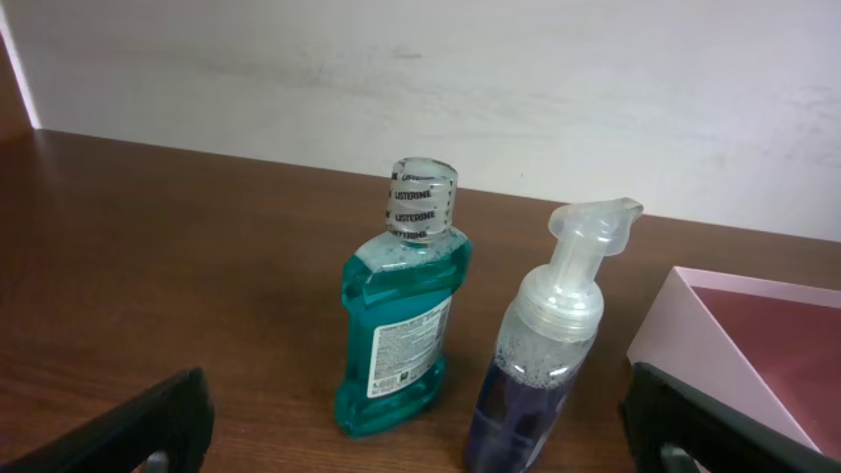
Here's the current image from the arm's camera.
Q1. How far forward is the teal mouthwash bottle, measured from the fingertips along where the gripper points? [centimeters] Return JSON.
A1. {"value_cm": 10.5}

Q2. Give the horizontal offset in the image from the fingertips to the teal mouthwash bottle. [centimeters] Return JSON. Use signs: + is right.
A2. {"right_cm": -0.8}

